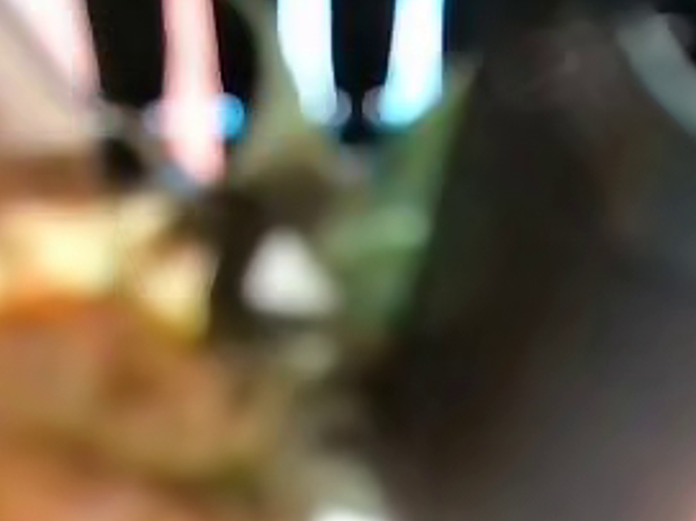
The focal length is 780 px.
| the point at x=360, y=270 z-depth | 0.09 metres |
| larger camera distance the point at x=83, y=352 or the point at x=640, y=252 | the point at x=83, y=352 |
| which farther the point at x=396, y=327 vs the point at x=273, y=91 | the point at x=273, y=91 |
